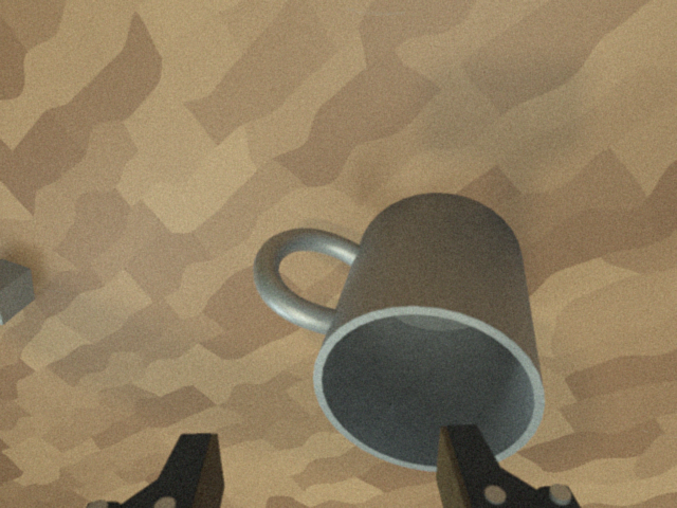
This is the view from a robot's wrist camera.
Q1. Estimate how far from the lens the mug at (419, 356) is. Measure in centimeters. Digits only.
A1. 23.8

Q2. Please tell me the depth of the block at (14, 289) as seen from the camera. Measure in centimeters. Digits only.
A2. 29.4

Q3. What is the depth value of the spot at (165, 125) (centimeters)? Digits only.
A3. 23.2

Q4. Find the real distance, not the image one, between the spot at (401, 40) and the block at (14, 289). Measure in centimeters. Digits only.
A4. 25.7

